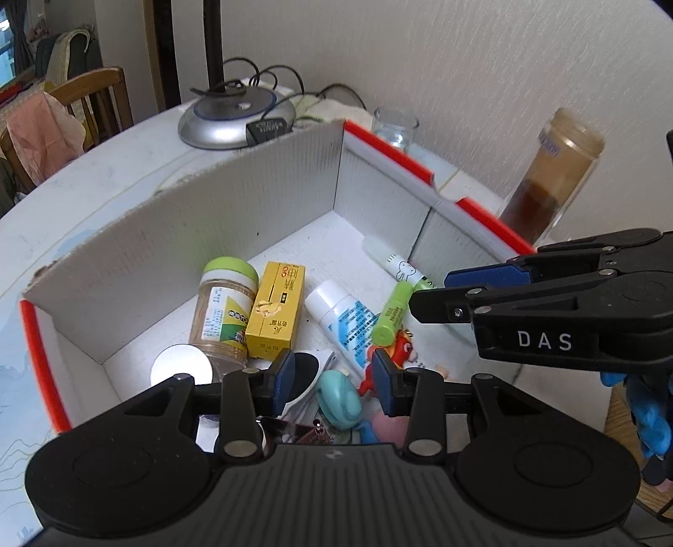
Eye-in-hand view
[request] Suppose the camera sits at the origin with axes x right, y up, z forward. Where, in centimetres, is the jar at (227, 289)?
[reply] (-7.4, -0.6, 21.2)
[request] Give the position of the brown bottle in the camera frame (x right, y up, z forward), in centimetres.
[reply] (20.5, 11.5, 19.5)
